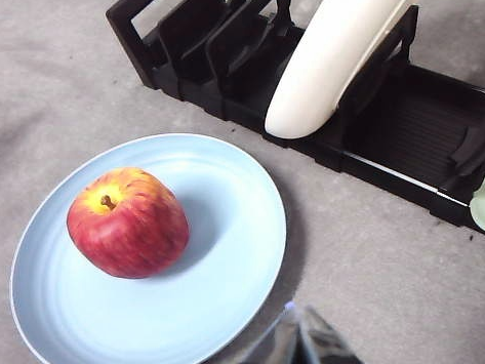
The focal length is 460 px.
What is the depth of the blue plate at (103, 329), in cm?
31.4
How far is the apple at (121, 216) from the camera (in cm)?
30.3
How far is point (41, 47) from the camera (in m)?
0.495
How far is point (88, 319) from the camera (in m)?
0.328
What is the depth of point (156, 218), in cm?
29.6
